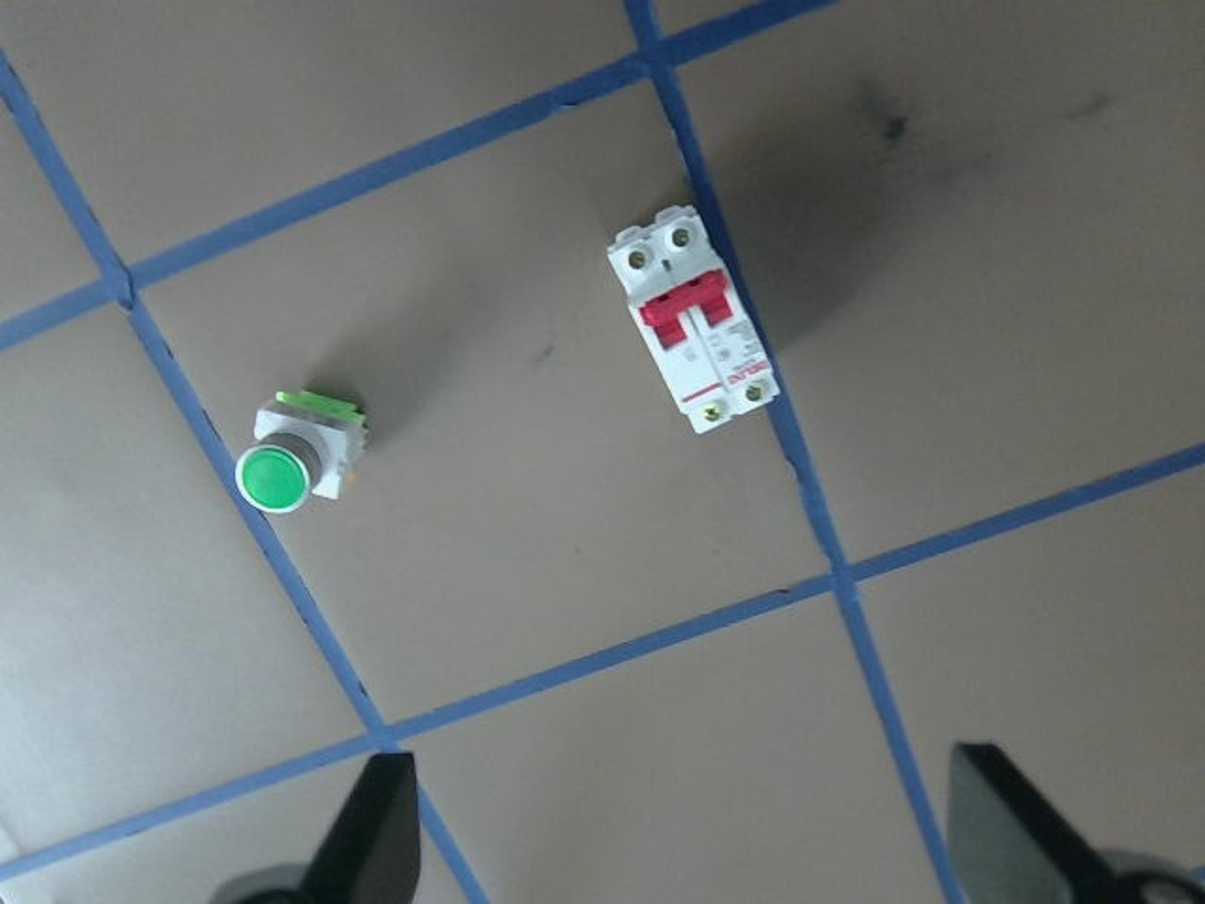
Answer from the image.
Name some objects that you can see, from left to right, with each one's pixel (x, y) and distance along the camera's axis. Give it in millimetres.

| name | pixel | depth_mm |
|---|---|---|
| green push button | [272, 479] | 326 |
| white circuit breaker | [686, 306] | 299 |

